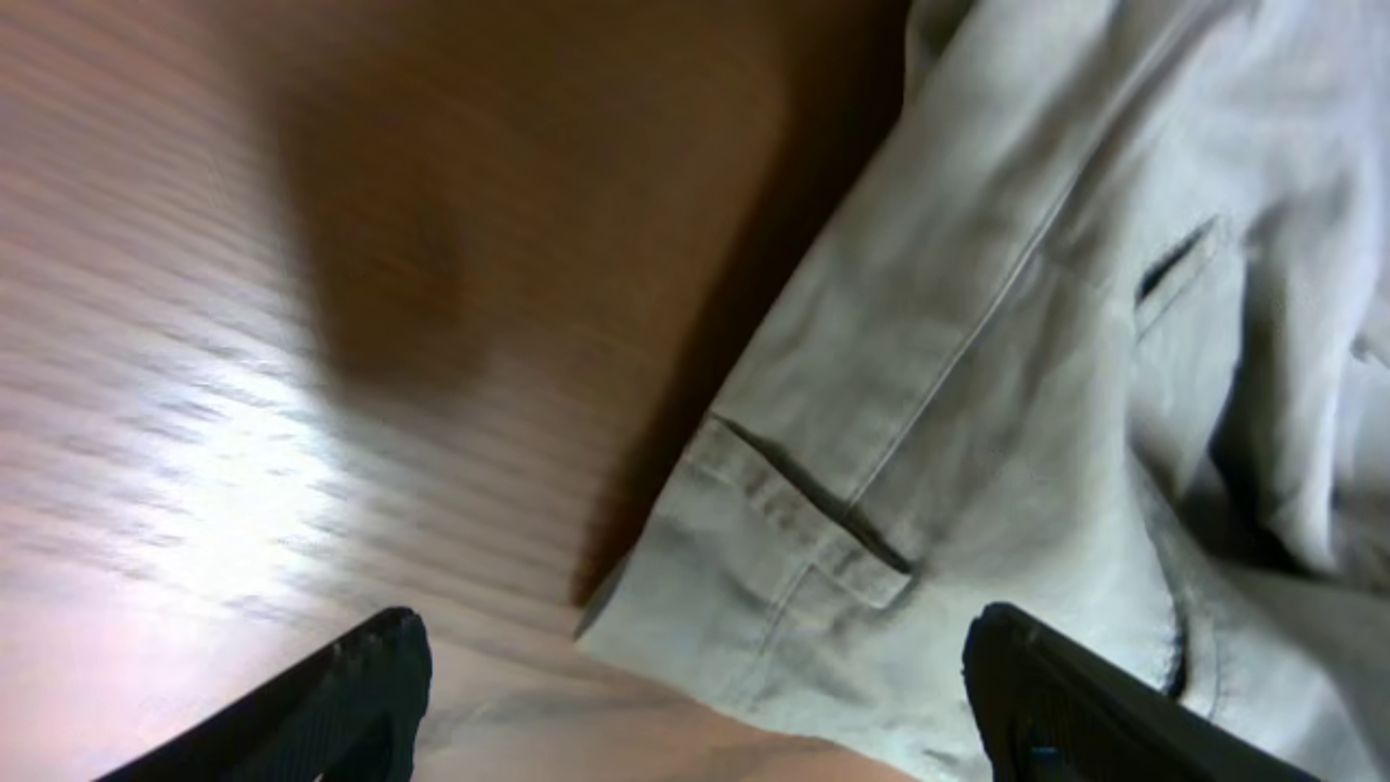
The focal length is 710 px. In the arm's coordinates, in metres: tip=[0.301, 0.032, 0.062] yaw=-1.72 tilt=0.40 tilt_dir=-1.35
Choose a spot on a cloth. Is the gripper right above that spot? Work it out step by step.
Cloth: at (1058, 381)
Spot straight below the gripper: (576, 446)
Gap right in the picture: about 0.125 m
Gap up in the picture: about 0.008 m
Picture right, in the arm's axes = (cos(yaw), sin(yaw)) = (cos(-1.72), sin(-1.72)) = (-0.149, -0.989)
Picture up, in the arm's axes = (-sin(yaw), cos(yaw)) = (0.989, -0.149)
Move = gap right * picture right + gap up * picture up = 0.125 * (-0.149, -0.989) + 0.008 * (0.989, -0.149) = (-0.011, -0.125) m
Target = tip + move = (0.301, 0.032) + (-0.011, -0.125) = (0.290, -0.093) m
Distance to move = sqrt((-0.011)^2 + (-0.125)^2) = 0.125 m
Lined up (within 0.02 m)? 0.125 >= 0.02, so no
